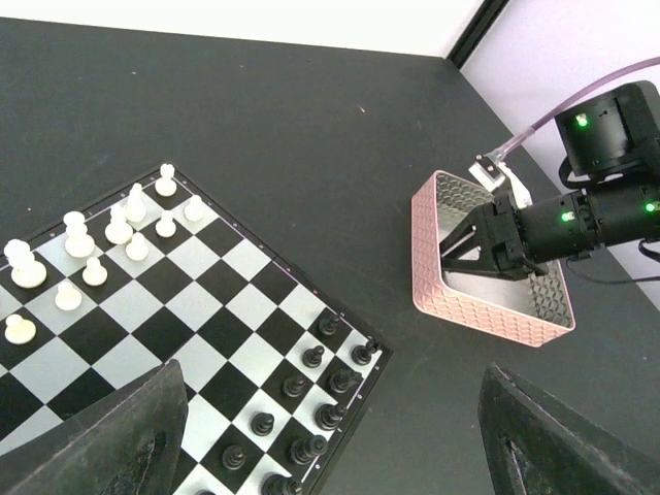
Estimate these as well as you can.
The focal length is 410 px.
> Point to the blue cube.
This image doesn't seem to have a blue cube in it.
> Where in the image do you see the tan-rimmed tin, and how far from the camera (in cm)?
I don't see any tan-rimmed tin in this image.
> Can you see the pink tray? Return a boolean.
True
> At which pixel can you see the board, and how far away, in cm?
(196, 329), 30.6 cm
